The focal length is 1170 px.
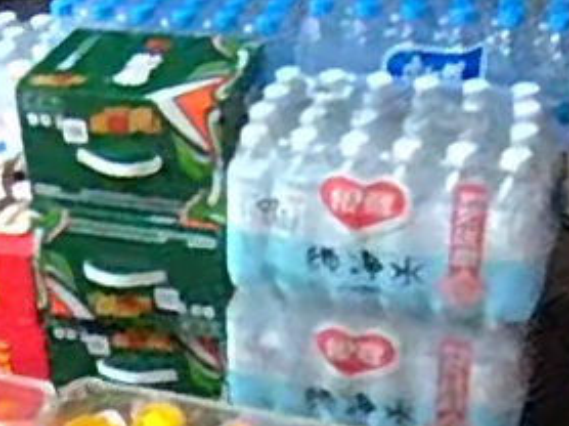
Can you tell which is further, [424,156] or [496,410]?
[496,410]

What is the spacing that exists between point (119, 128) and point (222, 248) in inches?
7.76

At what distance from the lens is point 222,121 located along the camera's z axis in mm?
1356

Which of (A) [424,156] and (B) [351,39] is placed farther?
(B) [351,39]

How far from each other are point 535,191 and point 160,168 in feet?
1.443

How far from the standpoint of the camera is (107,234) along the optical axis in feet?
4.906

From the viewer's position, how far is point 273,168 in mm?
1361

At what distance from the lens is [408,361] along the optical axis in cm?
144.1

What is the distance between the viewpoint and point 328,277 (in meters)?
1.410

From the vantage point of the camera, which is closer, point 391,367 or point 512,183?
point 512,183

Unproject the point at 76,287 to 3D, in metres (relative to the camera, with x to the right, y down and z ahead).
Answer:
(-0.277, 0.100, 1.544)

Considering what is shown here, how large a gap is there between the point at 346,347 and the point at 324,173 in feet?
0.770

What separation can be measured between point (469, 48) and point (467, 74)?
0.033m

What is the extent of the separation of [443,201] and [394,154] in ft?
0.248

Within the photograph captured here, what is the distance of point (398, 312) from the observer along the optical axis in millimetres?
1407

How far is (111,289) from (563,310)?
591 mm

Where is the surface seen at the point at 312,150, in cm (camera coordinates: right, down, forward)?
(3.2, -7.2, 134.8)

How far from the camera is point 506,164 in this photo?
1299 mm

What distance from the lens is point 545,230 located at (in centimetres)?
139.0

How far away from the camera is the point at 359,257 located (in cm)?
138.1

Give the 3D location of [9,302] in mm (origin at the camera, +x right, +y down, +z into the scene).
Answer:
(-382, 124, 1603)
